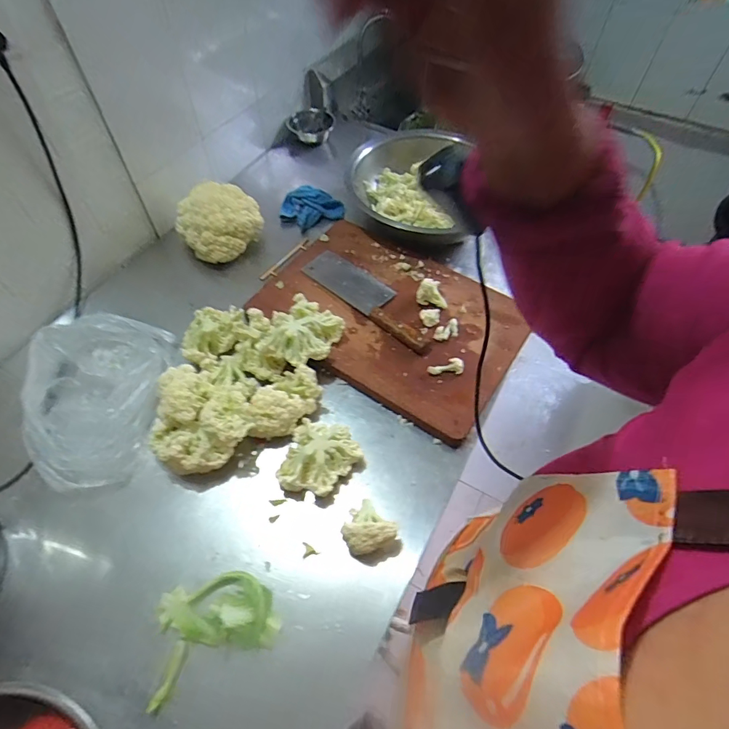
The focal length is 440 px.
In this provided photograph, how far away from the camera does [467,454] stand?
2.317ft

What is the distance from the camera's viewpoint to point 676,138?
160.4 centimetres

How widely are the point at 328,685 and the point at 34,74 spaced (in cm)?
91.7

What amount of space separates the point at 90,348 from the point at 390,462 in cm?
56.3

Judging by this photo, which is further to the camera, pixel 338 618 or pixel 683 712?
pixel 338 618

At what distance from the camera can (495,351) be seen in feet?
2.593

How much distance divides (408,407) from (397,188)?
1.898ft

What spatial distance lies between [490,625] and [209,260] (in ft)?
2.726

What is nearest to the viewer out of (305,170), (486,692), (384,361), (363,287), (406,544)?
(486,692)

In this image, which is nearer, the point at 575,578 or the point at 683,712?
the point at 683,712

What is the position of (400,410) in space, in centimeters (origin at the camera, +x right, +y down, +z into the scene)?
(6.1, 7.7, 74.0)

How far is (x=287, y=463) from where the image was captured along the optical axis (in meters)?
0.663

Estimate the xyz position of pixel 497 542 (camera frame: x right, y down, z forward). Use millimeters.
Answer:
(96, 128, 316)

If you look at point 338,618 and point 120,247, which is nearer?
point 338,618

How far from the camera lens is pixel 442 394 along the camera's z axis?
747 millimetres

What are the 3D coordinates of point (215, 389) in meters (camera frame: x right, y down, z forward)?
(-0.233, 0.039, 0.691)

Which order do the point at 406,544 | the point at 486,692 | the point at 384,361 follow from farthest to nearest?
the point at 384,361 → the point at 406,544 → the point at 486,692

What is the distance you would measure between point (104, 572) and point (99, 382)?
304mm

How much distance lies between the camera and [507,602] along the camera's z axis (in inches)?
10.72

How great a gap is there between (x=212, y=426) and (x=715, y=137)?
2.004 m

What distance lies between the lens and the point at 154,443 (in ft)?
2.157

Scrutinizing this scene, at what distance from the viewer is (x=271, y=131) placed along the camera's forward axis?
1130 mm

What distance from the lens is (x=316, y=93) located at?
3.772ft
